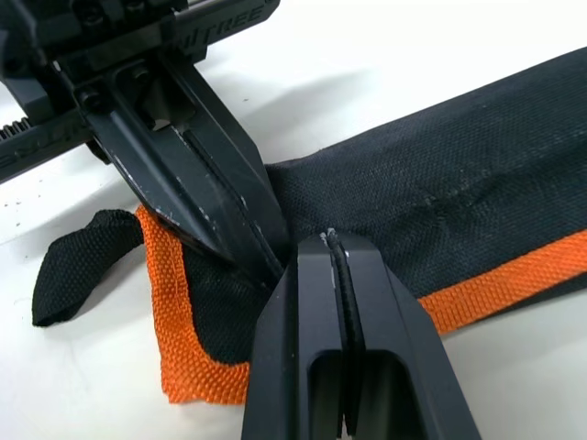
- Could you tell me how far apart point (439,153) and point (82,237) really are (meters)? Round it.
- 0.11 meters
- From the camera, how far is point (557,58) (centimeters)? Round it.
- 13 centimeters
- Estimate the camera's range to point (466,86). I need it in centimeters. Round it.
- 13 centimeters
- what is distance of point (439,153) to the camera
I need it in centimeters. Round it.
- 11 centimeters
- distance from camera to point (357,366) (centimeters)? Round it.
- 6 centimeters
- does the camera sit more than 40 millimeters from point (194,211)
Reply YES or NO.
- YES
